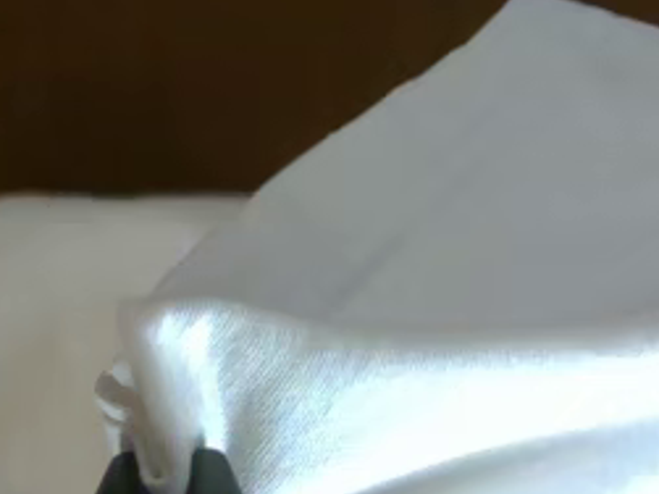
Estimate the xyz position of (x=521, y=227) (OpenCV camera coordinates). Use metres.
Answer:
(0.044, -0.005, 0.212)

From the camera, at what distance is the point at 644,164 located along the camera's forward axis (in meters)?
0.23

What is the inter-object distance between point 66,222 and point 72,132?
0.02 metres

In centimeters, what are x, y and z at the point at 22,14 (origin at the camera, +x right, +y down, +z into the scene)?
(-7.5, -5.7, 19.6)

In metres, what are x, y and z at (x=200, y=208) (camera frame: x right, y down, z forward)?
(-0.036, -0.011, 0.234)

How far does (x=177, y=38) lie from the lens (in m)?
0.21

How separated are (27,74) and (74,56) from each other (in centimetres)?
1.3

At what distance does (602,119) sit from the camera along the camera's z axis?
0.735 ft

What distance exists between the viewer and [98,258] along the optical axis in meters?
0.22

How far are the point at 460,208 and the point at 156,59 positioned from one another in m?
0.08

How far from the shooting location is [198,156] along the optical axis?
230 millimetres

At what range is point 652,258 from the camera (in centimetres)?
22.3

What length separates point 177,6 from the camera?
0.21 meters

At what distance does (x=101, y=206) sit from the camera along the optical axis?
0.735ft

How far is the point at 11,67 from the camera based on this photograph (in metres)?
0.20
